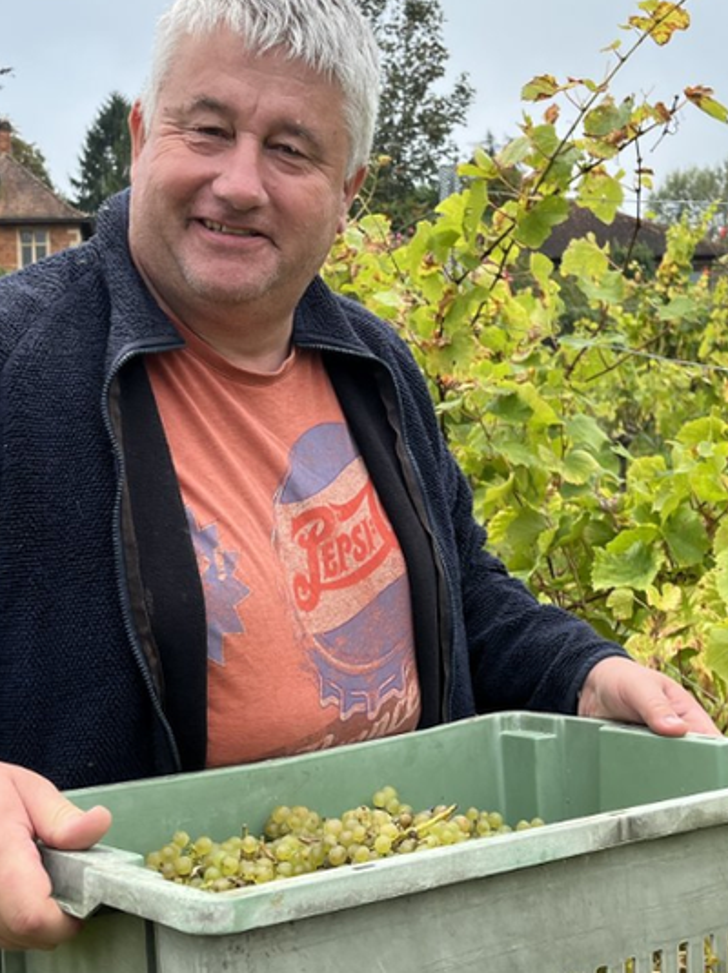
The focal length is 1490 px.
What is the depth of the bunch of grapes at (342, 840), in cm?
120.2
